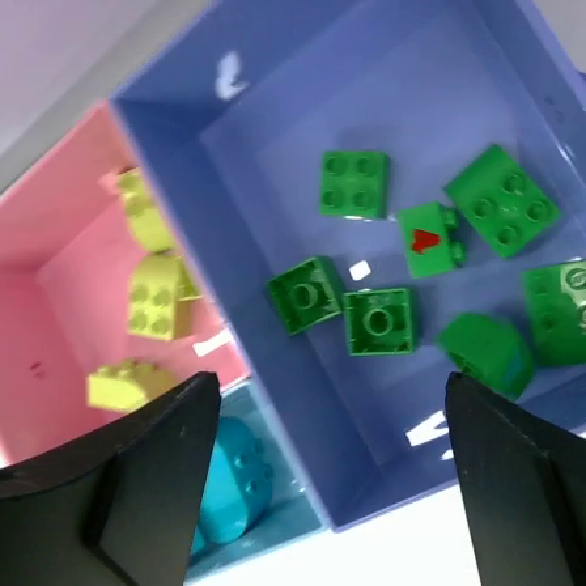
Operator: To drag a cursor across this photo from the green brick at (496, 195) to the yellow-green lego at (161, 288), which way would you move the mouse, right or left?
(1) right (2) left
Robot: 2
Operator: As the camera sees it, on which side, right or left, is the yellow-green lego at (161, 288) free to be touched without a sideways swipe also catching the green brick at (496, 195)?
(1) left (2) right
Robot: 1
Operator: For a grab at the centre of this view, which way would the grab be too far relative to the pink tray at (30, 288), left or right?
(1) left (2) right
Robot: 2
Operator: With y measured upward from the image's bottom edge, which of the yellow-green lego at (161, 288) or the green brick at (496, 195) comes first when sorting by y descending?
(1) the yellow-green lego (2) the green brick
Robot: 2
